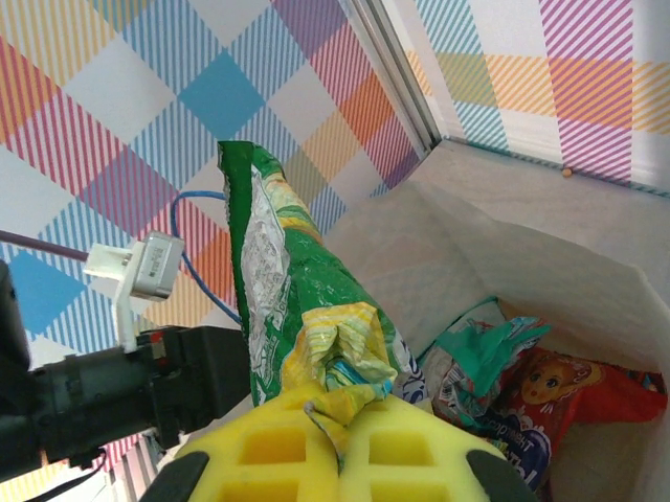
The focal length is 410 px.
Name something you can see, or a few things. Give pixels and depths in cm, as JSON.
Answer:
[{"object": "green packet", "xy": [273, 293], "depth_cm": 10.7}]

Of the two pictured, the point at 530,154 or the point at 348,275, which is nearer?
the point at 348,275

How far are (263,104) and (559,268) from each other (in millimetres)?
463

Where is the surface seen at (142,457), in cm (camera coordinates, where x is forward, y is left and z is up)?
(66.6, 30.6, -33.6)

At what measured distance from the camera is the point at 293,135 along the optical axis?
0.63m

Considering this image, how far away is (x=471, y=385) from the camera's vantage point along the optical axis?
315 mm

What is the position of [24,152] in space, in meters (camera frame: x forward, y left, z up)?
(0.448, 0.336, 0.111)

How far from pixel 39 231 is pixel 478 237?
49.1 centimetres

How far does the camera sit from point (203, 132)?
549mm

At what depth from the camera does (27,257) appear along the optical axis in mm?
489

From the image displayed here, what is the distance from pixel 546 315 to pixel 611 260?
172 millimetres

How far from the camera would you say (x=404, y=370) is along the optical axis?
3.49 inches

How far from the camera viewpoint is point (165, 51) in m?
0.49

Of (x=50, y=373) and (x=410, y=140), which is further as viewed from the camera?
(x=410, y=140)

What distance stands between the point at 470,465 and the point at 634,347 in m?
0.31

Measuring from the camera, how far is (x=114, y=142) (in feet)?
1.62

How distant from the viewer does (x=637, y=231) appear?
46.8 cm

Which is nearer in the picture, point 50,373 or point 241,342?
point 50,373
